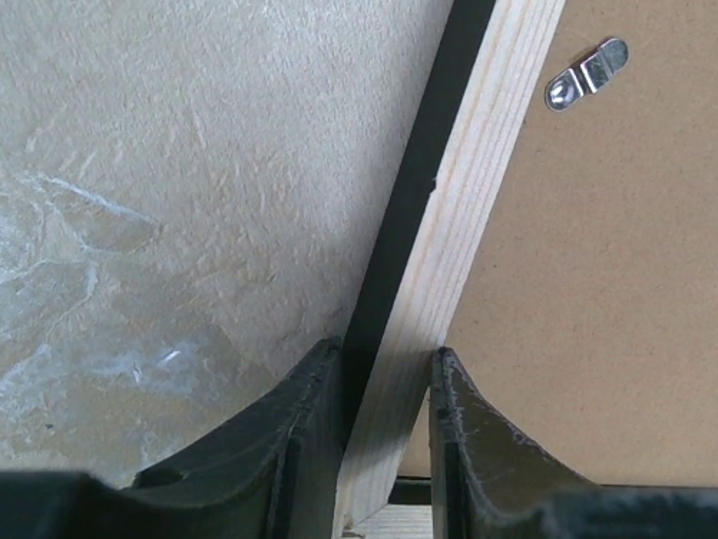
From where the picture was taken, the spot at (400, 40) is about 13 centimeters away.
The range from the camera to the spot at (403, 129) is 14 centimeters.
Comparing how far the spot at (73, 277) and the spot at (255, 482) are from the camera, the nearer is the spot at (255, 482).
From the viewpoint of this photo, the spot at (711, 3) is 14 centimeters away.
